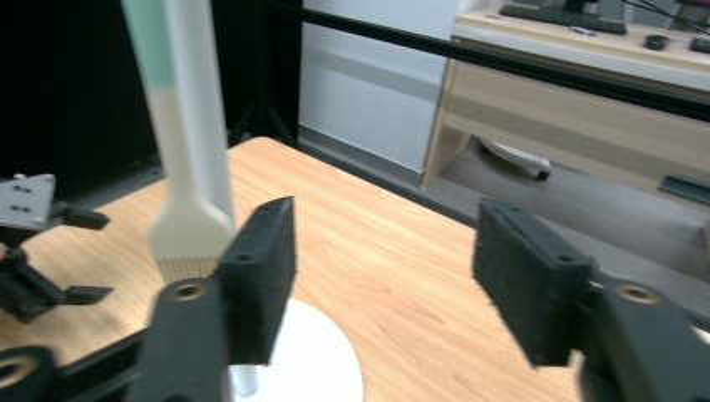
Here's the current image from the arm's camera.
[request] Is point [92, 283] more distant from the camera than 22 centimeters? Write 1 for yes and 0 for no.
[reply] 1
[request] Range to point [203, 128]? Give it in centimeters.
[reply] 16.8 centimeters
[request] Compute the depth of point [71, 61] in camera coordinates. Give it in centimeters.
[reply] 126.6 centimeters
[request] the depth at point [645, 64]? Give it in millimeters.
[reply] 1039 millimeters
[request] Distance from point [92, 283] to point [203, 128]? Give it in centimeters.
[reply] 37.1 centimeters
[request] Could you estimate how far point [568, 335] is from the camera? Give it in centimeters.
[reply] 7.3 centimeters
